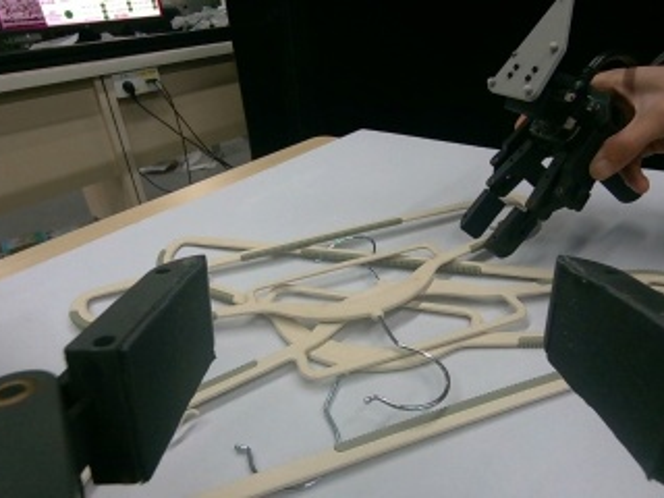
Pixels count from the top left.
Operator: camera to the spot at (x=625, y=432) distance pls
Report lengths in inches.
Robot: 2.8 inches
Operator: How far is the spot at (x=227, y=227) from me, looking through this camera, in inches?
Robot: 18.0 inches
Operator: The spot at (x=216, y=84) is how far from the camera, in inches?
Robot: 70.0 inches
Operator: Can you measure the spot at (x=227, y=227) to the spot at (x=455, y=436), in inches?
Robot: 12.2 inches
Operator: What is the true 3D distance from the spot at (x=526, y=312) to the spot at (x=220, y=185), in inches?
Robot: 17.6 inches
